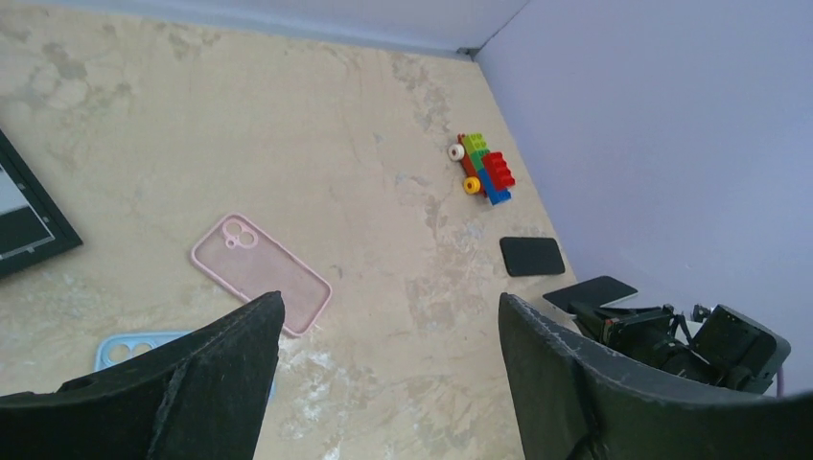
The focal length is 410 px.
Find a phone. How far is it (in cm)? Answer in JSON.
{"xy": [532, 256], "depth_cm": 73.4}
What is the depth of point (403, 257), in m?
0.585
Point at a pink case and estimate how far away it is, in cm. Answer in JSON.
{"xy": [238, 254], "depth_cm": 45.9}
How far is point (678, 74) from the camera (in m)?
0.632
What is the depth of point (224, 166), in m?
0.489
